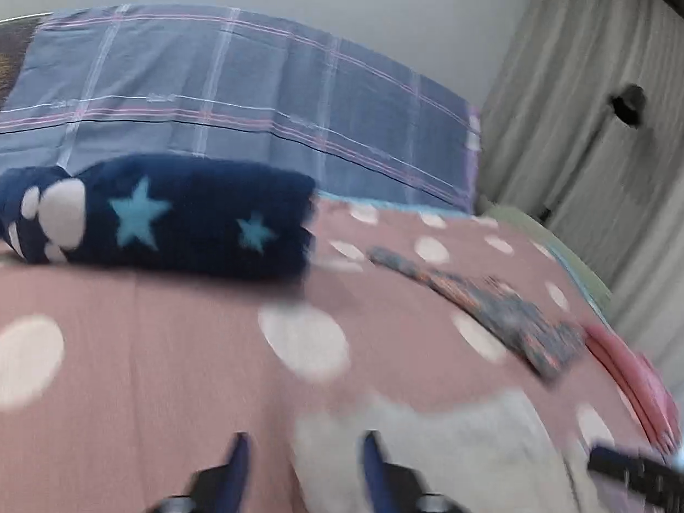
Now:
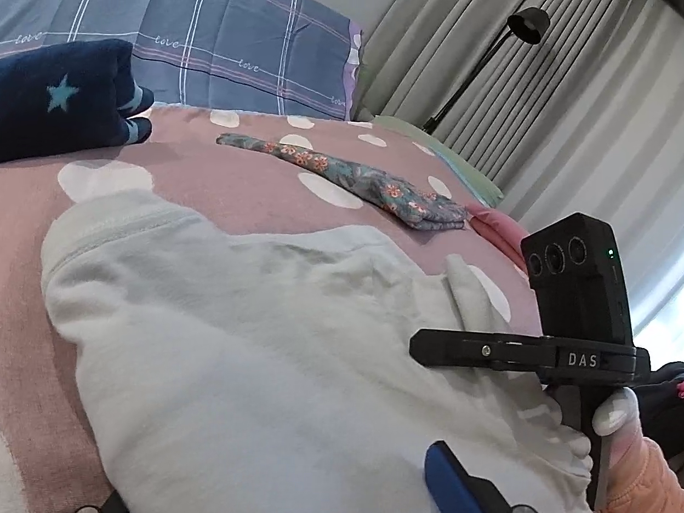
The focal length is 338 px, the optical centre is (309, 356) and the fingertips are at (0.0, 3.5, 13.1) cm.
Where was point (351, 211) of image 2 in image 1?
[501, 366]
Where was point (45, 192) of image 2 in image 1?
[259, 353]
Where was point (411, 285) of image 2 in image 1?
[550, 463]
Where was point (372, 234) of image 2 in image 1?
[522, 403]
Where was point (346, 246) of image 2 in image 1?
[505, 422]
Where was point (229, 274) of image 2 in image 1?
[429, 467]
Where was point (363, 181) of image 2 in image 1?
[508, 330]
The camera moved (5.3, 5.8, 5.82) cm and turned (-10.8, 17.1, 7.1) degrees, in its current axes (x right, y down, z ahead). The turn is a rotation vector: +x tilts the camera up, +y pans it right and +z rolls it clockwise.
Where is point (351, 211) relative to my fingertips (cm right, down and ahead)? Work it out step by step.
In image 1: (501, 366)
Lens distortion: too large to triangulate
Depth by eye: about 27.9 cm
Right of the camera: about 3.7 cm
Down from the camera: about -12.9 cm
From the fingertips = (right, down, depth) - fingertips = (3.7, -12.9, 27.9) - (0.0, 3.5, 13.1) = (3.7, -16.4, 14.8) cm
Between the fingers? no
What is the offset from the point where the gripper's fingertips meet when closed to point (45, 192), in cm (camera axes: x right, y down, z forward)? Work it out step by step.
In image 1: (259, 353)
Lens distortion: too large to triangulate
Depth by eye: about 13.0 cm
Right of the camera: about -15.0 cm
Down from the camera: about -9.3 cm
From the fingertips = (right, down, depth) - fingertips = (-15.0, -9.3, 13.0) - (0.0, 3.5, 13.1) = (-15.0, -12.8, -0.1) cm
Between the fingers? no
